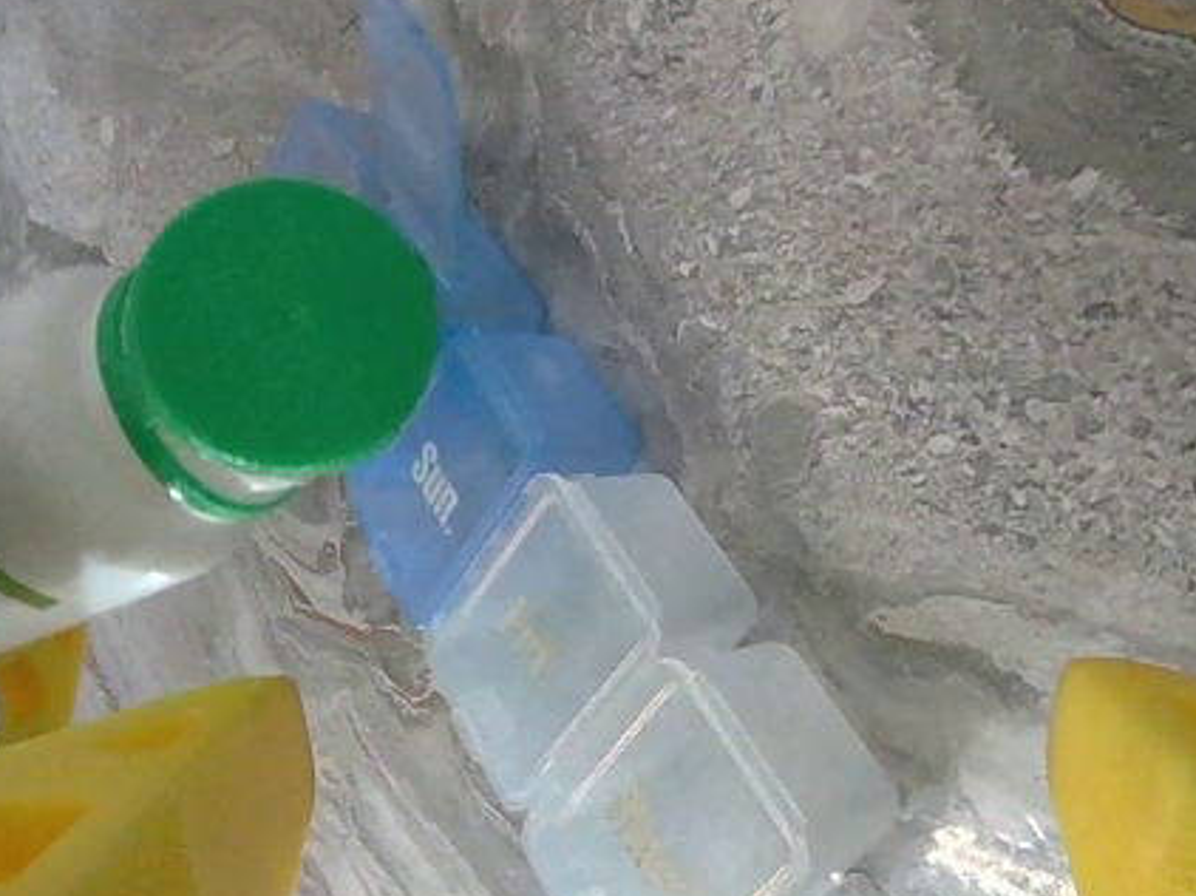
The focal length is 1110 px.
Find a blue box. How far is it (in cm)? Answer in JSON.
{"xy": [514, 406], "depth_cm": 14.7}
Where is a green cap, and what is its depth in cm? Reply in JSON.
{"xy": [270, 336], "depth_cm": 12.8}
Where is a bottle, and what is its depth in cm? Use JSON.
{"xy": [92, 435], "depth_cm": 14.2}
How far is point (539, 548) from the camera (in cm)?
14.0
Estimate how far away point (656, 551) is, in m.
0.14
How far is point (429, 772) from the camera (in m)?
0.21
